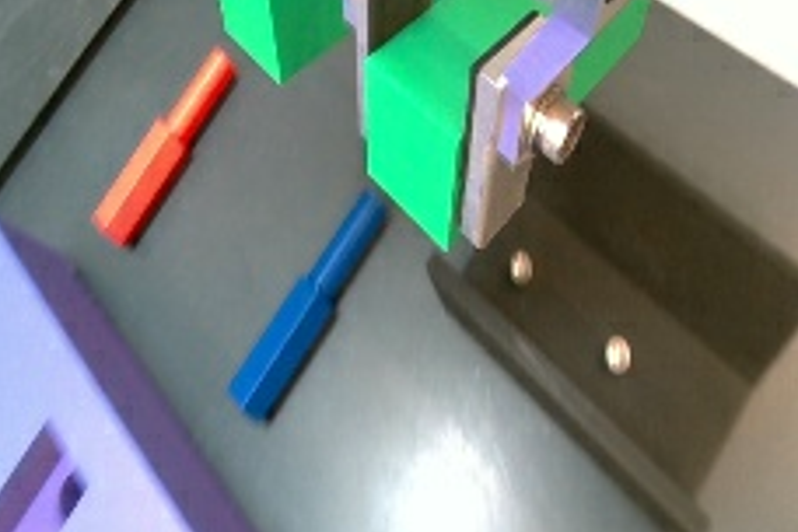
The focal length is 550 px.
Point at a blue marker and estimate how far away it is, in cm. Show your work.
Pixel: (309, 309)
Opposite edges: (293, 292), (331, 316)
Span in the image = √((331 − 293)² + (316 − 292)²) = 45 px
Physical span ≈ 2.0 cm
Distance = focal length × physical span ÷ span in the image = 550 × 2.0 ÷ 45 = 24.4 cm
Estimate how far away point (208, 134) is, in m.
0.326
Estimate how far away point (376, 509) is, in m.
0.250
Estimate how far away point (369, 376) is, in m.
0.266
